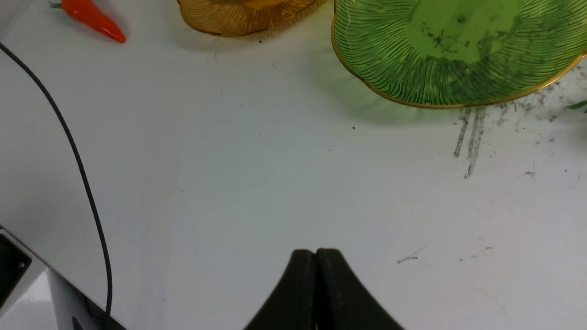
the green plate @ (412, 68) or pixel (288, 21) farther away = pixel (288, 21)
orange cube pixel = No orange cube in this image.
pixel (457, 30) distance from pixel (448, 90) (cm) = 7.1
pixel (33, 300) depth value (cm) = 48.5
